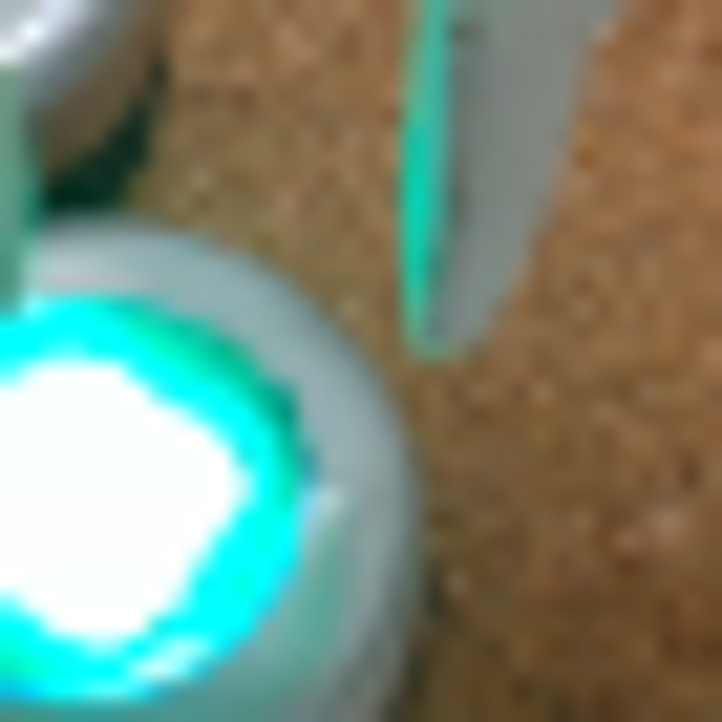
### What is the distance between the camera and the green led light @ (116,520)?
21.4 cm

